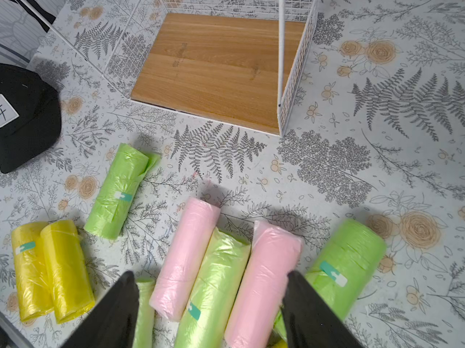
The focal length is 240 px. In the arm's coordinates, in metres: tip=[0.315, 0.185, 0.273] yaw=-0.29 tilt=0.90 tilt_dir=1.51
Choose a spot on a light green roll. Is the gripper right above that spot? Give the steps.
Light green roll: at (338, 275)
Where the gripper would land: (263, 266)
Gap right in the picture ≈ 0.079 m
Gap up in the picture ≈ -0.007 m
Picture right, in the arm's axes = (cos(yaw), sin(yaw)) = (cos(-0.29), sin(-0.29)) = (0.958, -0.286)
Picture up, in the arm's axes = (-sin(yaw), cos(yaw)) = (0.286, 0.958)
Move = gap right · picture right + gap up · picture up = 0.079 · (0.958, -0.286) + (-0.007) · (0.286, 0.958) = (0.074, -0.029) m
Goal = tip + move = (0.315, 0.185) + (0.074, -0.029) = (0.389, 0.156) m
Distance to move = √(0.074² + (-0.029)²) = 0.079 m
Lined up (within 0.02 m)? 0.079 ≥ 0.02, so no
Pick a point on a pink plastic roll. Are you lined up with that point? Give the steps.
Pink plastic roll: at (200, 215)
Where the gripper would land: (263, 266)
Gap right in the picture ≈ -0.078 m
Gap up in the picture ≈ 0.058 m
Picture right, in the arm's axes = (cos(yaw), sin(yaw)) = (cos(-0.29), sin(-0.29)) = (0.958, -0.286)
Picture up, in the arm's axes = (-sin(yaw), cos(yaw)) = (0.286, 0.958)
Move = gap right · picture right + gap up · picture up = -0.078 · (0.958, -0.286) + 0.058 · (0.286, 0.958) = (-0.058, 0.078) m
Goal = tip + move = (0.315, 0.185) + (-0.058, 0.078) = (0.257, 0.263) m
Distance to move = √((-0.058)² + 0.078²) = 0.097 m
Lined up (within 0.02 m)? 0.097 ≥ 0.02, so no
